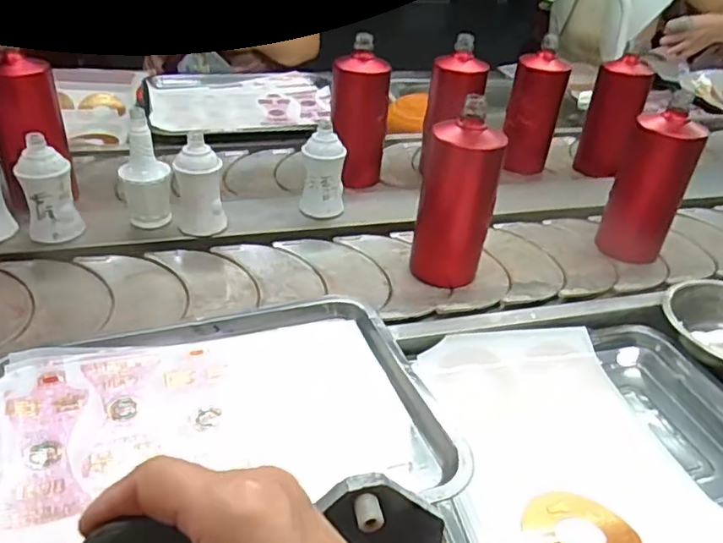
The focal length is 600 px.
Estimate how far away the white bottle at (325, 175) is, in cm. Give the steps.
Opposite edges: (325, 119), (321, 219)
Real span ≈ 13.2 cm
Apparent span = √((325 - 321)² + (219 - 119)²) = 100 px
Distance from the camera = focal length × real span / apparent span = 600 × 13.2 / 100 = 79.2 cm
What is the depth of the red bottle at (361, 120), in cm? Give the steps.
Opposite edges: (361, 32), (361, 188)
Real span ≈ 23.4 cm
Apparent span = 188 - 32 = 156 px
Distance from the camera = focal length × real span / apparent span = 600 × 23.4 / 156 = 90.0 cm
